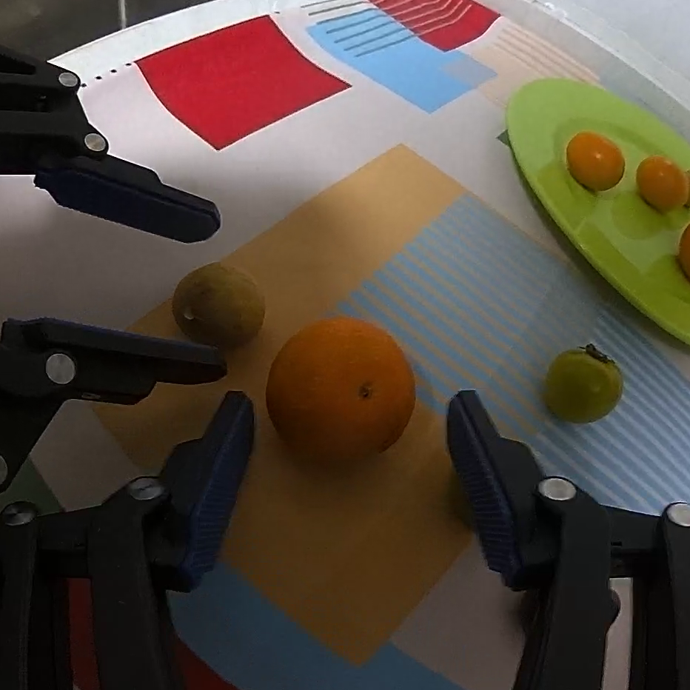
Disregarding distance from the camera, which is smaller: the orange seen at (341, 392) or the small green fruit seen at (584, 382)?
=> the small green fruit
Image-space vertical direction of the small green fruit seen at (584, 382) relative to the green plate seen at (629, 241): up or down?
=> down
Direction check: does moving the orange seen at (341, 392) to the small green fruit seen at (584, 382) mean going left or right in the image?
=> right
To be at the green plate seen at (629, 241), must the small green fruit seen at (584, 382) go farther from the camera or closer to it?
=> farther
Would a robot that picked up the orange seen at (341, 392) and carried it to the green plate seen at (629, 241) need to move it farther from the camera or closer to the camera?
=> farther
Along the horizontal axis of the image, is the green plate seen at (629, 241) left or right of the orange seen at (341, 392)?
=> right
To reach the green plate seen at (629, 241) in this image, which way should the orange seen at (341, 392) go vertically?
=> up
